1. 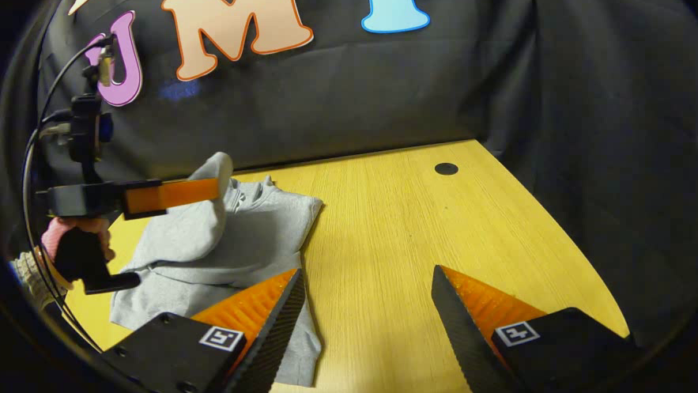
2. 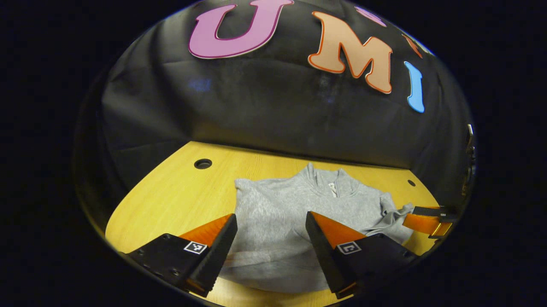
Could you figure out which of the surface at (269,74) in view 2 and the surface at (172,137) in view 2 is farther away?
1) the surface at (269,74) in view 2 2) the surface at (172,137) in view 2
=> 2)
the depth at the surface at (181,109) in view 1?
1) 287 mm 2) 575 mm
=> 2)
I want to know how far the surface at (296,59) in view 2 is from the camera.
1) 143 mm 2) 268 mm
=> 2)
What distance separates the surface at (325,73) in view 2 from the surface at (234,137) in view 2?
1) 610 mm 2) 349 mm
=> 2)
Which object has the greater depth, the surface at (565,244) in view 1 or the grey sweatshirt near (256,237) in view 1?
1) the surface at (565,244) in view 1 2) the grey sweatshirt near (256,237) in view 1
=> 2)
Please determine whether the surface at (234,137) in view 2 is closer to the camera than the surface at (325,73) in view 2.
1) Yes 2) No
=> 2)
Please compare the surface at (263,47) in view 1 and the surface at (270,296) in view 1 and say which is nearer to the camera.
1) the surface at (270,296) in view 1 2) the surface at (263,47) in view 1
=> 1)
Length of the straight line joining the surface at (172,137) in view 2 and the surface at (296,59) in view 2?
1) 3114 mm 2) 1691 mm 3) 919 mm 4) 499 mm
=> 4)
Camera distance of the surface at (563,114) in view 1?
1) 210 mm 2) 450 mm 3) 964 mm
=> 2)
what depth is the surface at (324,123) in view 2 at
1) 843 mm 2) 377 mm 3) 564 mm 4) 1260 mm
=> 2)
